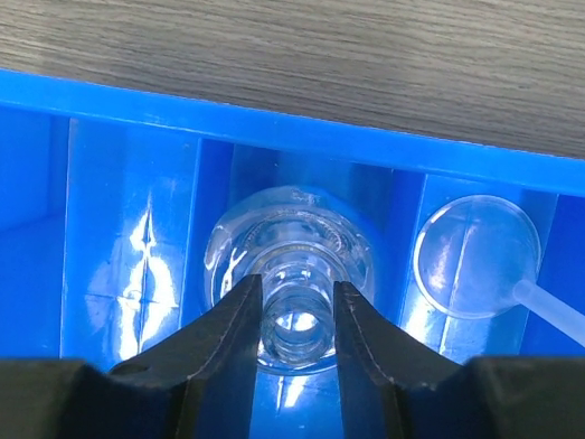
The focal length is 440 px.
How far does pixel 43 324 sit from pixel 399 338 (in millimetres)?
198

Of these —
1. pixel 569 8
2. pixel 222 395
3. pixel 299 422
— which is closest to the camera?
pixel 222 395

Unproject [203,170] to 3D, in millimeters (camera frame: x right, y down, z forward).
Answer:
(-33, -18, 165)

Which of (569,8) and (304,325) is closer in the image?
(304,325)

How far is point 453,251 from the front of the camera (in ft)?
0.709

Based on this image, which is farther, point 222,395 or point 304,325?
point 304,325

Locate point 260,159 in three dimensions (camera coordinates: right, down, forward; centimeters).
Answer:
(-1.6, -2.9, 21.6)

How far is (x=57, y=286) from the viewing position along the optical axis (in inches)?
8.94

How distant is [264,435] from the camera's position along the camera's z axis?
0.237 metres

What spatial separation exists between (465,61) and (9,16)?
21.9cm

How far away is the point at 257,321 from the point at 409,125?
0.414 ft

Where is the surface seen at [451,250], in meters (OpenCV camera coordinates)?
(0.079, 0.015, 0.216)

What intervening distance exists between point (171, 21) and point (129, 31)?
0.021 meters

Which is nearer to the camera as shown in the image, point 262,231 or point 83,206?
point 262,231

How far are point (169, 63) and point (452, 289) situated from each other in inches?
7.04

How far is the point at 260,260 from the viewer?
0.161 meters

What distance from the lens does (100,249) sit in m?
0.228

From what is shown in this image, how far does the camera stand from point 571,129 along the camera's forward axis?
21.0 cm

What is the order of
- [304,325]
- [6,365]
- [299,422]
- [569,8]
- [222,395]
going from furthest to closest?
[299,422] → [569,8] → [304,325] → [222,395] → [6,365]

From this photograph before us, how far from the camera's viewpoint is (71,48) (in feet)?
0.708

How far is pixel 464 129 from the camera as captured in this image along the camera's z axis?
21.2 centimetres

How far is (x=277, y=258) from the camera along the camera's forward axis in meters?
0.159

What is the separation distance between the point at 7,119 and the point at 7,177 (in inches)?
0.92
